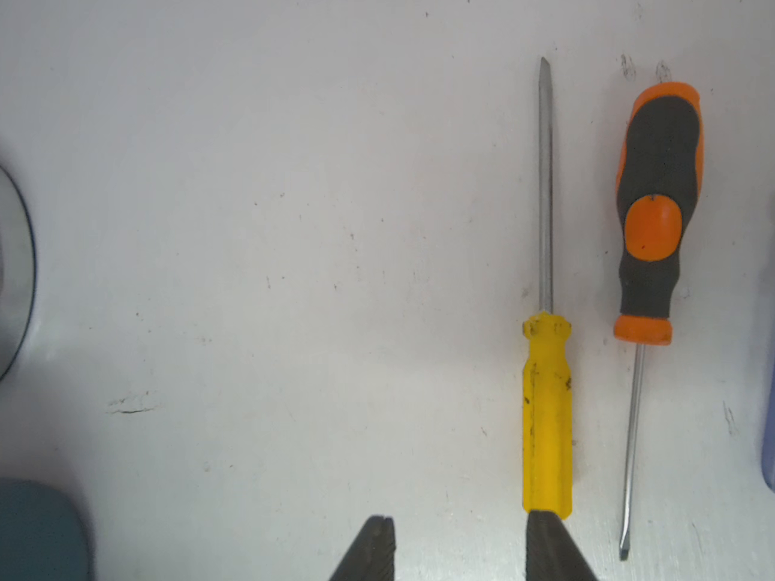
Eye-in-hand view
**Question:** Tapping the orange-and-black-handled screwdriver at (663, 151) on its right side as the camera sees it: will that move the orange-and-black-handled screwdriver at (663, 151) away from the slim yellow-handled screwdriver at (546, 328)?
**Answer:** No

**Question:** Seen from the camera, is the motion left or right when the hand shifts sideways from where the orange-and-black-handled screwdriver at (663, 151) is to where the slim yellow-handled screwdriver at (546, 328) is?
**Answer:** Left

